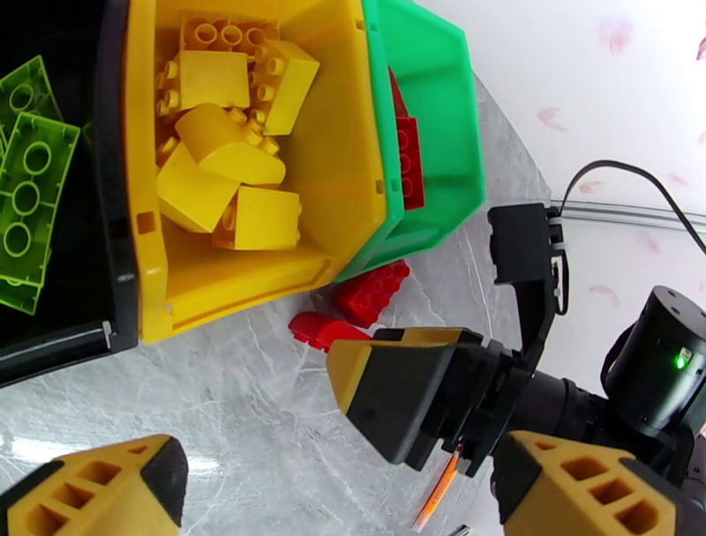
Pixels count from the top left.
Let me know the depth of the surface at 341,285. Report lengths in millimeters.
roughly 280 millimeters
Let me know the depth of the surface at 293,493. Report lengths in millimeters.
roughly 271 millimeters
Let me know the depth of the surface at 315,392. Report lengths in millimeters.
roughly 275 millimeters
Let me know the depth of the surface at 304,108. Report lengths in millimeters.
roughly 192 millimeters
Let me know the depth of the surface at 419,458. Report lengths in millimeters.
roughly 157 millimeters
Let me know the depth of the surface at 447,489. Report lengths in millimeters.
roughly 491 millimeters
